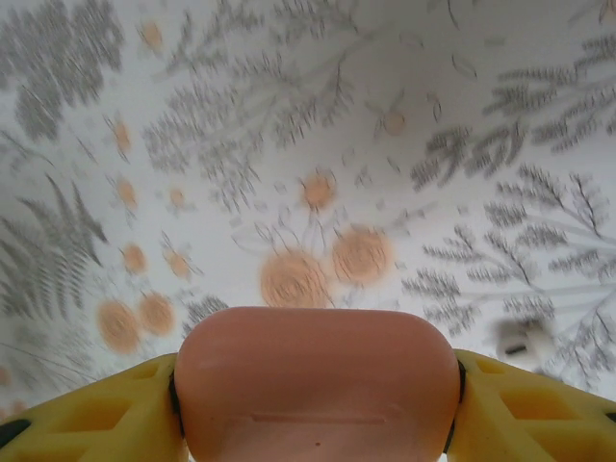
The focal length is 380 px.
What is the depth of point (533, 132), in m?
0.15
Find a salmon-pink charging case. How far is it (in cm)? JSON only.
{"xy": [279, 384], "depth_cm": 7.0}
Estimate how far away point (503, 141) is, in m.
0.15
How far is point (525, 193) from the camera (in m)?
0.15
